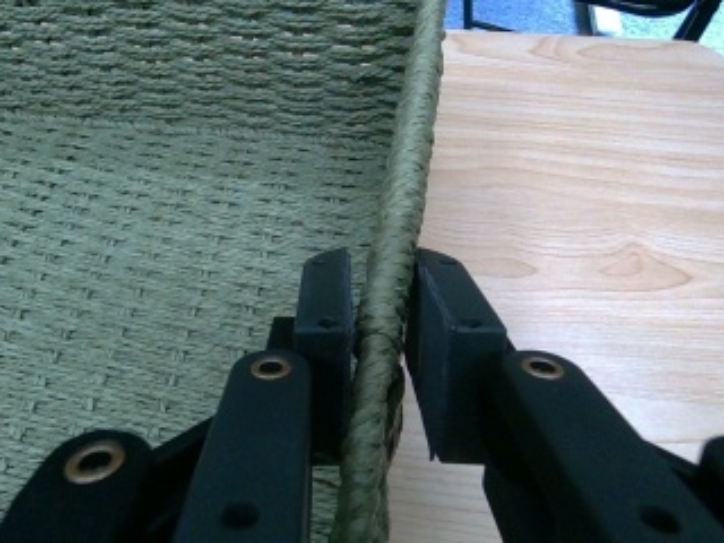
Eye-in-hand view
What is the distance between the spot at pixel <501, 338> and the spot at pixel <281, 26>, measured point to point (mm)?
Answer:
192 mm
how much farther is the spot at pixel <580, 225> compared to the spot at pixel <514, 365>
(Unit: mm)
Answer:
168 mm
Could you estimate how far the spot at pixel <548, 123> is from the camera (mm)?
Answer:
282 mm
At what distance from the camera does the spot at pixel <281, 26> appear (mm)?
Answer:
217 mm
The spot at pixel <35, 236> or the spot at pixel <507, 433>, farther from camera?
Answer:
The spot at pixel <35, 236>
